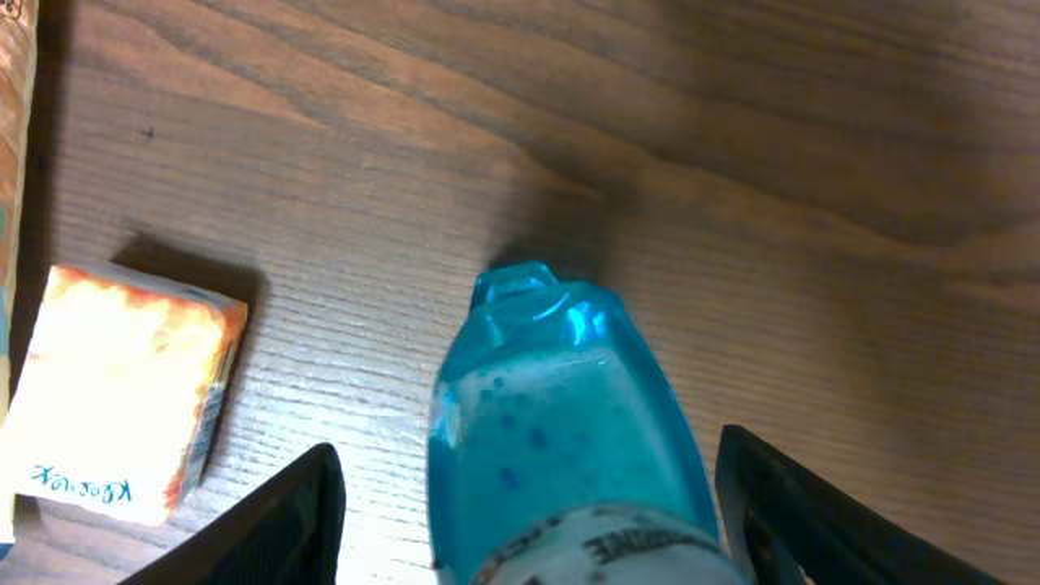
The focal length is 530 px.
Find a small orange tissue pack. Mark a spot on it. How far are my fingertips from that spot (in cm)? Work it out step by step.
Where the fingertips would meet: at (514, 484), depth ≈ 9.5 cm
Small orange tissue pack: at (106, 433), depth ≈ 15.8 cm
Forward = object depth − fingertip depth = 15.8 − 9.5 = 6.3 cm
Right of the fingertips ≈ -12.4 cm
Down from the fingertips ≈ 0.8 cm
Distance = √(forward² + right² + down²) = √(6.3² + (-12.4)² + 0.8²) = 13.9 cm
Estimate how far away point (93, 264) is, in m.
0.182
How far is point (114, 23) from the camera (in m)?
0.176
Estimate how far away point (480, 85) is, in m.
0.185
